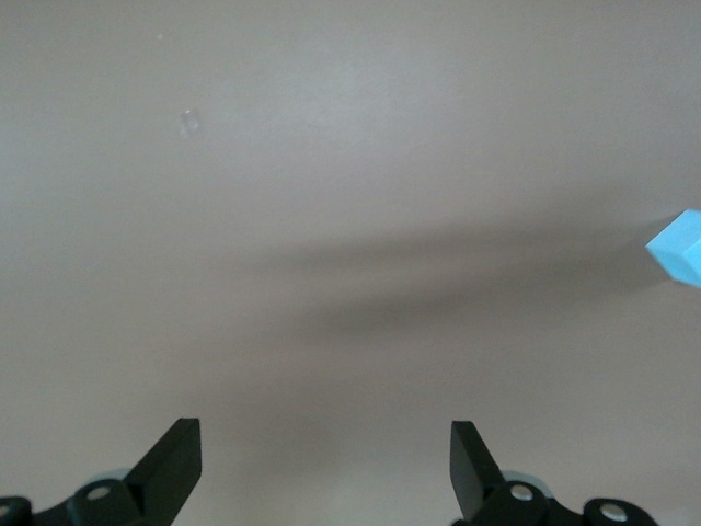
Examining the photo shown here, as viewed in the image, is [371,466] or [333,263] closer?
[333,263]

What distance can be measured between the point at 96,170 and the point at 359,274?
33.0 centimetres

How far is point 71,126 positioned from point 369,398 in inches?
19.03

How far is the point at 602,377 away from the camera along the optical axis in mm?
553

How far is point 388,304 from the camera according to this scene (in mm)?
529

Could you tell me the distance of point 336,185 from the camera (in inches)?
19.34

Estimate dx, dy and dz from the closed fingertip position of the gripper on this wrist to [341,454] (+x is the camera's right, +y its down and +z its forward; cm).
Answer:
(-0.7, 19.5, 42.0)

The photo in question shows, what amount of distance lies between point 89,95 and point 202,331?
0.299m

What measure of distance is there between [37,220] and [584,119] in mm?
646

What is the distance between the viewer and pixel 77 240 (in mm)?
510

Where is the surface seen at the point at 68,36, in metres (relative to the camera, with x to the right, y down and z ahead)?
(-0.306, -0.247, 0.451)

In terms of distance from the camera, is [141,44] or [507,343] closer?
[141,44]

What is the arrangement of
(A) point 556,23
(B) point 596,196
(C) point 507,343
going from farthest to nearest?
1. (C) point 507,343
2. (B) point 596,196
3. (A) point 556,23

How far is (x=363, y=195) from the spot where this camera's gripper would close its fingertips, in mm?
361

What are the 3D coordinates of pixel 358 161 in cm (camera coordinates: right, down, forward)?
(0.5, -12.1, 48.4)

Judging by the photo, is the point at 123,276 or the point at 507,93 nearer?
the point at 507,93

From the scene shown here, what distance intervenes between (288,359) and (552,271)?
0.348 m

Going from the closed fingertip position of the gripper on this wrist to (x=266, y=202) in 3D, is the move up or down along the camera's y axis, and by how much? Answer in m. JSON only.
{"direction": "up", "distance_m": 0.139}

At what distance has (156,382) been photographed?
559 mm

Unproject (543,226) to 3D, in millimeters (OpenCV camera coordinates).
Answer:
(226, -49, 502)

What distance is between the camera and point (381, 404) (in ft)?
1.851

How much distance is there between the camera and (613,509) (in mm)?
96

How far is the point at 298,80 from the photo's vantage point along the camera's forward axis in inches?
18.16

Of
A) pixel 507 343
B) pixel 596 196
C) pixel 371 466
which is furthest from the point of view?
pixel 371 466

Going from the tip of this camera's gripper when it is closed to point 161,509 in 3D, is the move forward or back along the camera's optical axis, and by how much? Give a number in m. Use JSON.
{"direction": "back", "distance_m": 0.043}

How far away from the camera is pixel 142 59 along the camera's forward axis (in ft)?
1.497

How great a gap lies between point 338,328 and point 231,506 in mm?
320
